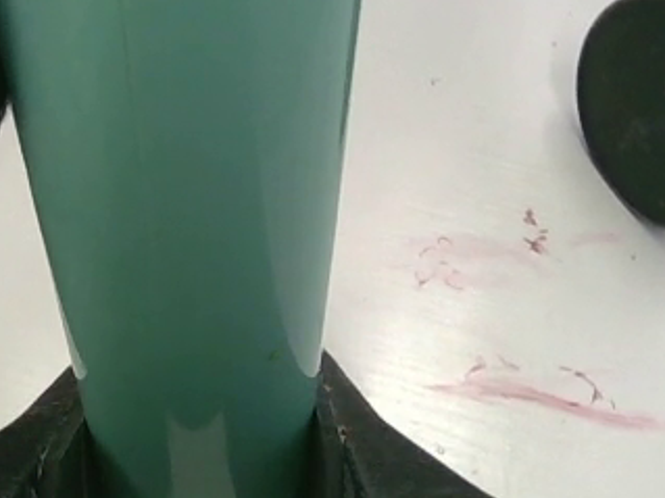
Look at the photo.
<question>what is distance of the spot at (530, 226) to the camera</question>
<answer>41.3cm</answer>
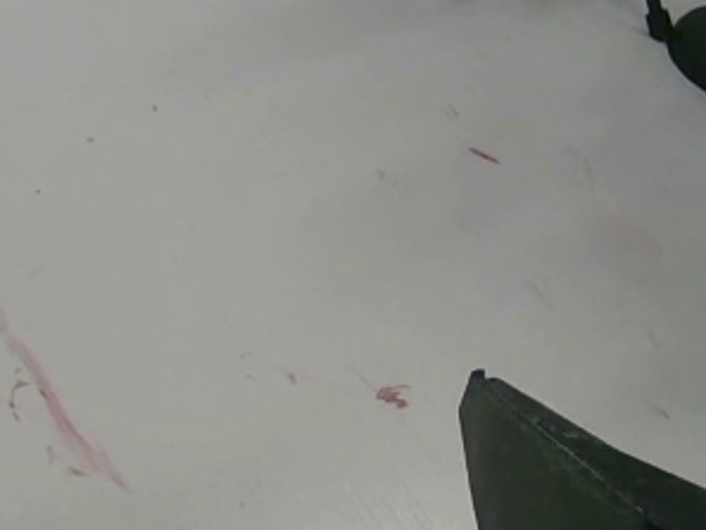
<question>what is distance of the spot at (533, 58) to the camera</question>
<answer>67.2cm</answer>
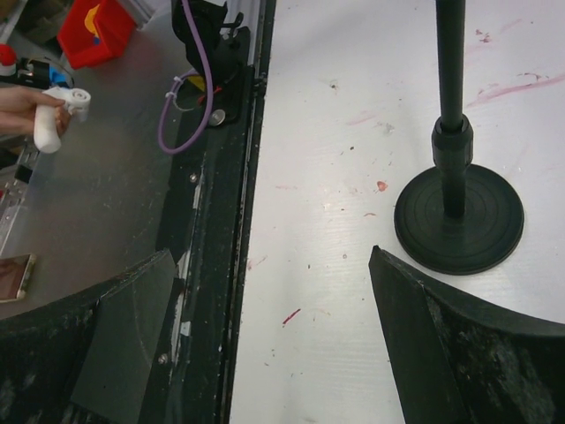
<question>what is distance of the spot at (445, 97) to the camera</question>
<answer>18.4cm</answer>
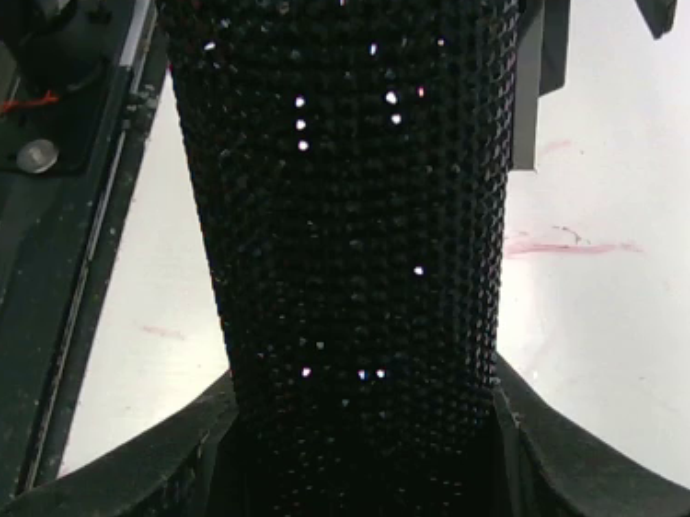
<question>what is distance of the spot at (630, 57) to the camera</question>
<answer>57.2cm</answer>
